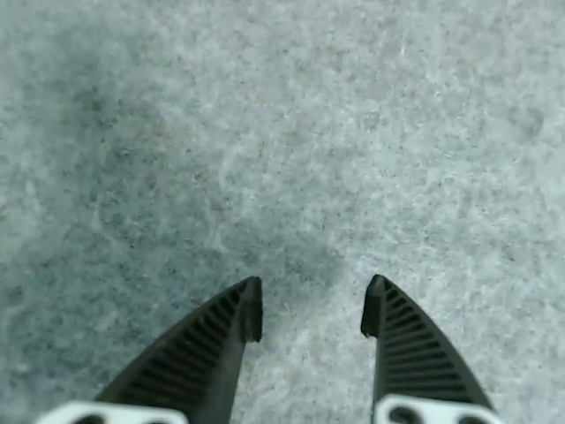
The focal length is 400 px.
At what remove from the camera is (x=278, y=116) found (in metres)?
0.17

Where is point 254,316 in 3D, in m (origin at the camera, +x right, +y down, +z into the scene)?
(-0.011, 0.031, 0.117)

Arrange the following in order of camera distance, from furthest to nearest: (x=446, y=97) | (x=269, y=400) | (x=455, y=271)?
(x=446, y=97) → (x=455, y=271) → (x=269, y=400)

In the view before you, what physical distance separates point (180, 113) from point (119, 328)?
8.4 cm

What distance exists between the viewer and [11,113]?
0.499 feet

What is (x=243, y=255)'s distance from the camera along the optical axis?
14.5 centimetres

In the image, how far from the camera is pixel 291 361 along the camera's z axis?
0.451ft

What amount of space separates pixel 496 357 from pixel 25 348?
16.3 cm

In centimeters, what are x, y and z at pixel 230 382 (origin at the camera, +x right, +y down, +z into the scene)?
(-1.5, 4.2, 9.8)

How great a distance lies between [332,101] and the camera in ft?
0.56

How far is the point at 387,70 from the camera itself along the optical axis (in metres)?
0.18

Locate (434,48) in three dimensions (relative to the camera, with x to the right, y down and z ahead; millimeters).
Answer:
(66, -76, 185)

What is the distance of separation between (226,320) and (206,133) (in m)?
0.08

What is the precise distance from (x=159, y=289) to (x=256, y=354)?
4.0 cm

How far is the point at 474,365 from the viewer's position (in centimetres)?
14.6

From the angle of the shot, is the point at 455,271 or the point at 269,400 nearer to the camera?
the point at 269,400

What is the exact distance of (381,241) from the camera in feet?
0.51

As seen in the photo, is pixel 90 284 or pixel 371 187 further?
pixel 371 187

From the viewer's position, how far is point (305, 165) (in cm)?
16.0

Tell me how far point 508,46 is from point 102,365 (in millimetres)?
218

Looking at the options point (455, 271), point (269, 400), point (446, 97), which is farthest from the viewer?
point (446, 97)

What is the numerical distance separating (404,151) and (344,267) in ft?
0.19
